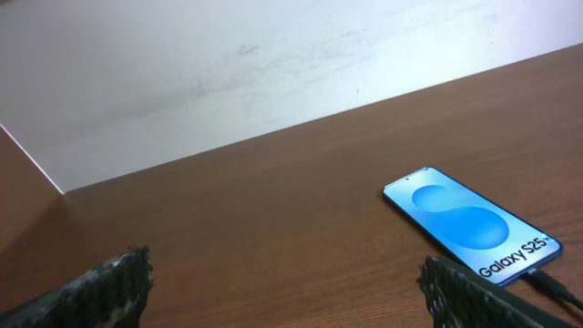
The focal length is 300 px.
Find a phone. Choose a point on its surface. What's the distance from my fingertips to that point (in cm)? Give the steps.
Where the fingertips would meet: pixel (289, 269), depth: about 9.5 cm
Phone: pixel (488, 240), depth: about 26.4 cm
Forward = object depth - fingertip depth = 26.4 - 9.5 = 16.9 cm
Right of the fingertips: about 17.8 cm
Down from the fingertips: about 3.4 cm
Total distance = sqrt(forward^2 + right^2 + down^2) = sqrt(16.9^2 + 17.8^2 + 3.4^2) = 24.8 cm
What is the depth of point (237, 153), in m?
0.592
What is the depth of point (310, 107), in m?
0.612
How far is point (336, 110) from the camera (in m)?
0.618
